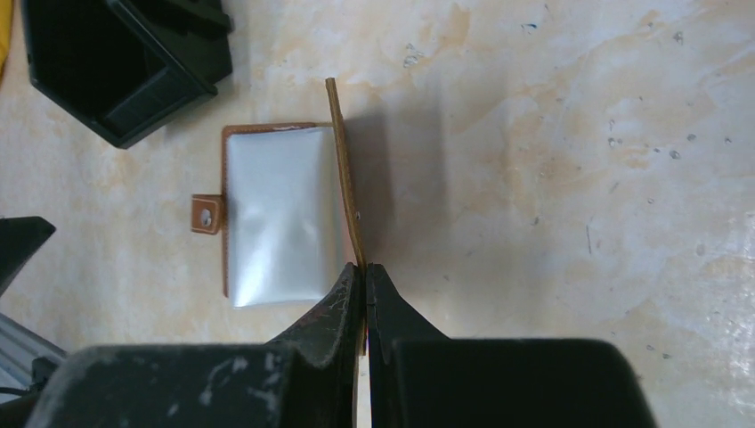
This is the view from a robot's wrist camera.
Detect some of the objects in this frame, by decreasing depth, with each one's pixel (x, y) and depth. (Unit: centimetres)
1. black plastic container: [124, 69]; 30.2 cm
2. black plastic container: [20, 237]; 21.9 cm

